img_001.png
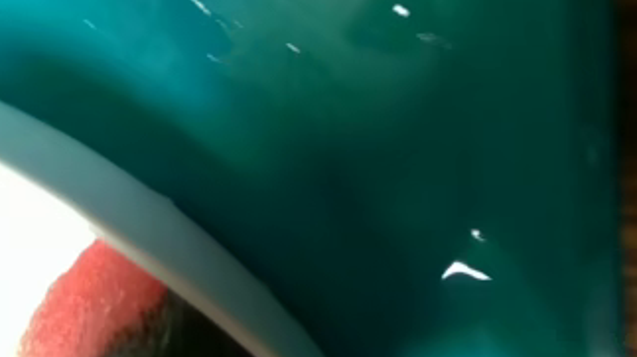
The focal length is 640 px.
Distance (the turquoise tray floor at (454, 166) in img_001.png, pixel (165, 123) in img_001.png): 4.1 cm
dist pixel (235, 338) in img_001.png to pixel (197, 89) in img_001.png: 3.6 cm
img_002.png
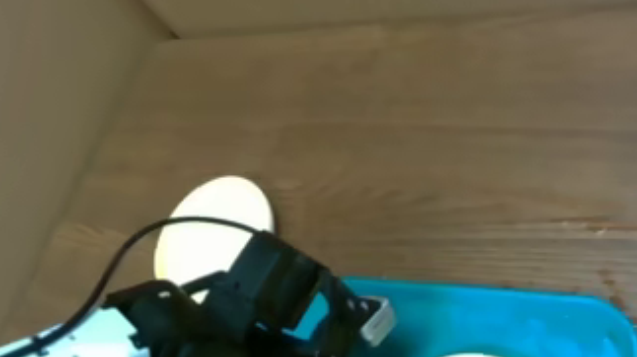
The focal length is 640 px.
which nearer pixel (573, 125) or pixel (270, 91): Pixel (573, 125)
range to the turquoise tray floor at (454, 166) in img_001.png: 8.4 cm
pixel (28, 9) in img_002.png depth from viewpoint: 102.0 cm
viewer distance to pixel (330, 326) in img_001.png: 9.9 cm
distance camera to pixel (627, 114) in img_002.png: 65.5 cm
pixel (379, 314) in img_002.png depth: 56.1 cm
